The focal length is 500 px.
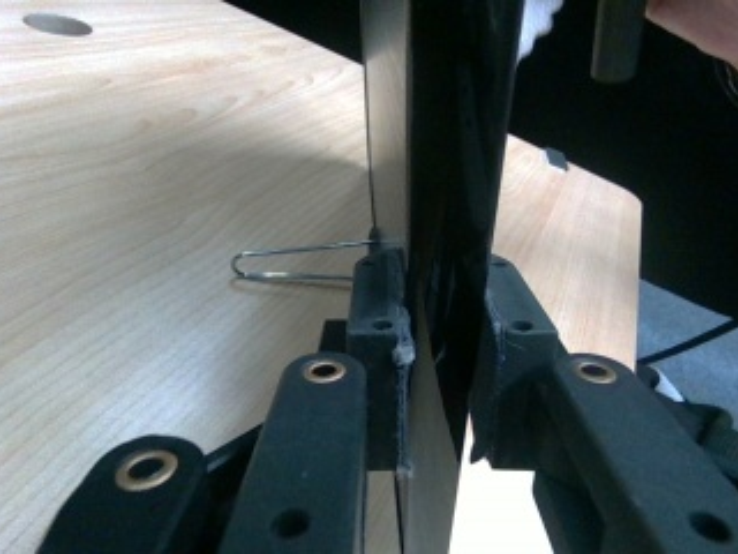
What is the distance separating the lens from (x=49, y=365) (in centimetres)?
18.7

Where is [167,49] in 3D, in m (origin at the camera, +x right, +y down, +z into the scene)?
(-0.182, -0.205, 0.455)

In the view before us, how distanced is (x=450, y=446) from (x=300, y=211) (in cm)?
24.1

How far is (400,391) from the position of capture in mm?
81

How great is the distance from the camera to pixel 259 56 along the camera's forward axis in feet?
1.68

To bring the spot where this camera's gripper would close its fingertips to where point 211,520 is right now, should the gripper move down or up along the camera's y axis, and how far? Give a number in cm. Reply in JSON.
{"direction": "down", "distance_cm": 2.2}

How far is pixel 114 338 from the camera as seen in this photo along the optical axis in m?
0.20

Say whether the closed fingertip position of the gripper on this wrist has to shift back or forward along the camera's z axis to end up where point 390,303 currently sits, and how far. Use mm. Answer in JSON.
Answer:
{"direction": "back", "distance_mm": 24}

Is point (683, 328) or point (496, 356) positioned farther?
point (683, 328)

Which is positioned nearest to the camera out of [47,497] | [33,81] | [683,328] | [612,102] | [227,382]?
[47,497]

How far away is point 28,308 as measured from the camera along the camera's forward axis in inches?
8.03

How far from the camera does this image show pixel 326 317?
0.25 metres

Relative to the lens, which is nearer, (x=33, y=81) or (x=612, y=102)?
(x=33, y=81)

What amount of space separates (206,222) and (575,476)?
0.25 m

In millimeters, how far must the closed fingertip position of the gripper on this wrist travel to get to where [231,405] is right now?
114

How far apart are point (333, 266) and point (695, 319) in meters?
1.65

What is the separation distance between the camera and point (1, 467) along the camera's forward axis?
157 mm

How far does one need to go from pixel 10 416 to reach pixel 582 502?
181 mm

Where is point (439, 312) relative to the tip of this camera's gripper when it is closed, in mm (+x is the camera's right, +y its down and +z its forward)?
(-1, -2, -32)

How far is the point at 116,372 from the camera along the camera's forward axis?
0.633 feet

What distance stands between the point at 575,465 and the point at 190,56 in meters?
0.49

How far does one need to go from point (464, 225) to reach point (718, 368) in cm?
165.3

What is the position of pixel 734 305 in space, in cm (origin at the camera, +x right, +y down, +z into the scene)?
(93.2, 7.4, 124.1)

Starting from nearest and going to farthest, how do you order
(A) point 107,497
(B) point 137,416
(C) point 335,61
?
(A) point 107,497 < (B) point 137,416 < (C) point 335,61

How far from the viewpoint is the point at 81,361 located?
193 millimetres

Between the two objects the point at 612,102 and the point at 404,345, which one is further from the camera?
the point at 612,102

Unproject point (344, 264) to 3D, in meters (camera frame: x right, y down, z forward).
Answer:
(-0.013, -0.007, 0.286)
